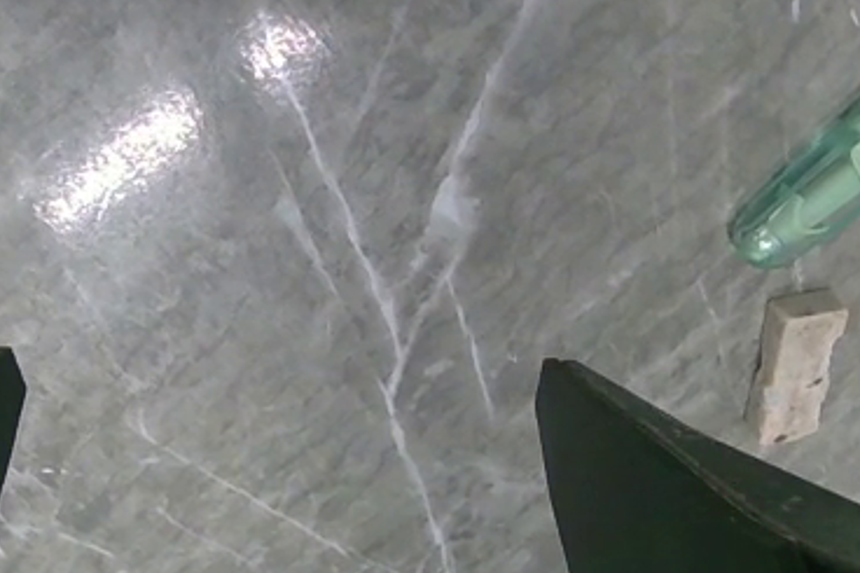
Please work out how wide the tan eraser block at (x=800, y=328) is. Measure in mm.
22 millimeters
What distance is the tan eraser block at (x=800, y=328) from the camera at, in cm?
27.8 centimeters
